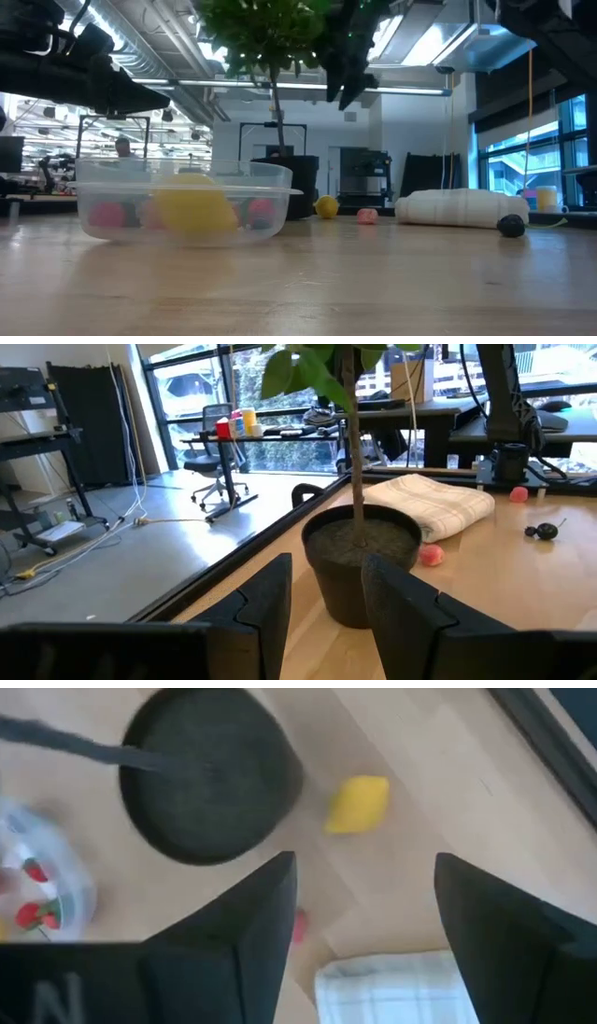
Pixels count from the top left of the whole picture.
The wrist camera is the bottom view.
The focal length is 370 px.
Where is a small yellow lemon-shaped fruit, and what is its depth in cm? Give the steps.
Pixel: (358, 803)
Edges: (330, 804), (388, 804)
Apparent size = 388 - 330 = 58 px
Physical size ≈ 4.8 cm
Depth = focal length * physical size / apparent size = 370 * 4.8 / 58 = 30.6 cm
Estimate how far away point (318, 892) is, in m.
0.342
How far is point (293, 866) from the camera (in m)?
0.101
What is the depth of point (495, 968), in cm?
7.6
